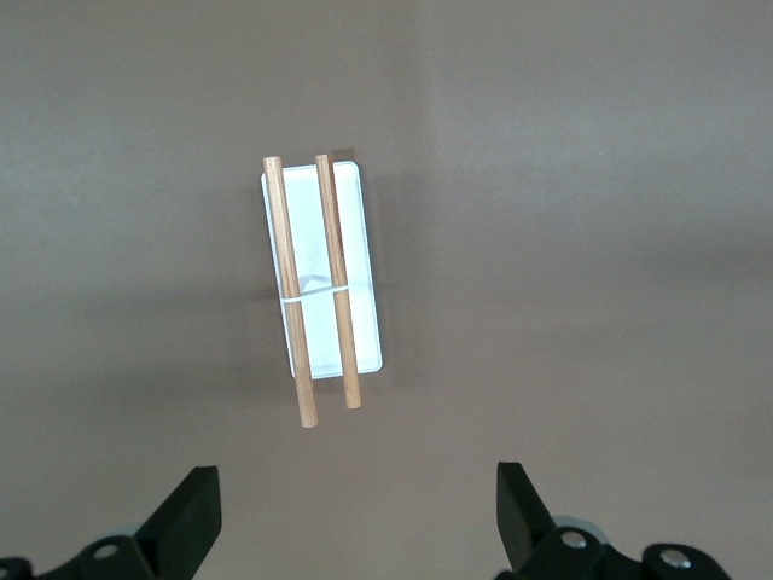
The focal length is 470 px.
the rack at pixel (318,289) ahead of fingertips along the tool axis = 353 mm
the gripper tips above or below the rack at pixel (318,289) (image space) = below
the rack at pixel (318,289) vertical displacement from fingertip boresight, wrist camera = 38 mm up
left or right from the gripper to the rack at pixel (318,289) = left
